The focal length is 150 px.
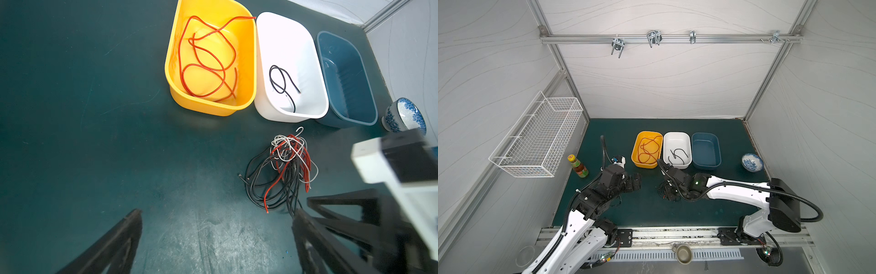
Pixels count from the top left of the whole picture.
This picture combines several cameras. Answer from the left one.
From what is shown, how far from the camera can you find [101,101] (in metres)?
0.261

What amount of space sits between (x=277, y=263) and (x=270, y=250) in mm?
24

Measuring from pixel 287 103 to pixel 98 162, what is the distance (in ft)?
1.335

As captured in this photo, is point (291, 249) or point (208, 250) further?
point (291, 249)

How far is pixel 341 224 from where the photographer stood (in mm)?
165

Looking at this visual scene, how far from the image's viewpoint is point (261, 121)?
0.351m

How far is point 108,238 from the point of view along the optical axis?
6.9cm

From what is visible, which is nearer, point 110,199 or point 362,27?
point 110,199

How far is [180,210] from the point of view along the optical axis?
253 millimetres

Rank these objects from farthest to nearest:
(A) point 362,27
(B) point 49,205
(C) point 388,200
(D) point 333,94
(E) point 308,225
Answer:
(A) point 362,27
(D) point 333,94
(B) point 49,205
(C) point 388,200
(E) point 308,225

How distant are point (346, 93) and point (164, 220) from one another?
1.855 ft

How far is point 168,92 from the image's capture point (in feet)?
0.988

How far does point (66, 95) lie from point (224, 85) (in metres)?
0.279

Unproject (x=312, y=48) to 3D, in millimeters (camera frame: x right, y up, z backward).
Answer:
(239, 194, -382)

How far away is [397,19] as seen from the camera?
23.05 inches

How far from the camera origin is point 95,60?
276 millimetres

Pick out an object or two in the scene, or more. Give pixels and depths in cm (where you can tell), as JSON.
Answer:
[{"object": "yellow bin", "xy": [208, 106], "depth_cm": 26.5}, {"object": "blue bin", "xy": [341, 124], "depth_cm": 37.5}, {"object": "patterned bowl", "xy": [403, 114]}, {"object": "white bin", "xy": [291, 116], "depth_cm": 30.0}, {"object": "green mat", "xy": [95, 118], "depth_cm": 25.0}, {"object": "short black cable", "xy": [282, 83]}]

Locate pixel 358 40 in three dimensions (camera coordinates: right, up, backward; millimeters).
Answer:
(558, 337, -601)
